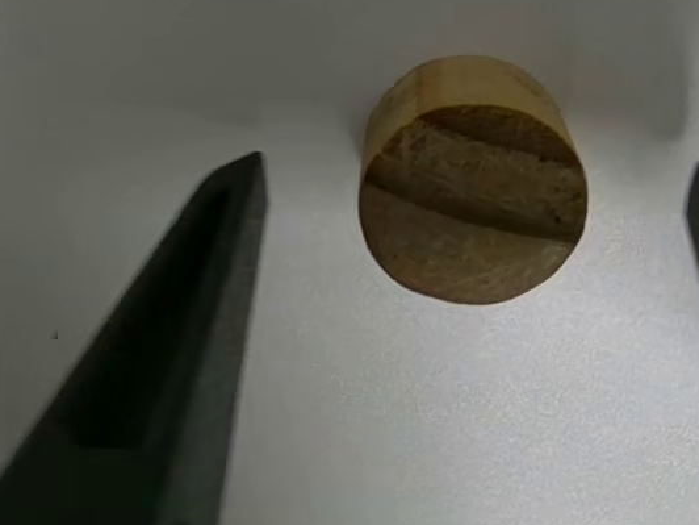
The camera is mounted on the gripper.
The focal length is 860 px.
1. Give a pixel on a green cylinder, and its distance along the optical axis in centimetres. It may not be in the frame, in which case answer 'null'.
null
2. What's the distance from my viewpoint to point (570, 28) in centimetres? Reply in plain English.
Along the camera's viewing axis, point (570, 28) is 13.2cm out.
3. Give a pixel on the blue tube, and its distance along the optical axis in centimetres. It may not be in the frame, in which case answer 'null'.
null
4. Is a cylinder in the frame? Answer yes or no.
yes
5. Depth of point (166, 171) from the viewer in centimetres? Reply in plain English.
The distance between the lens and point (166, 171) is 14.7cm.
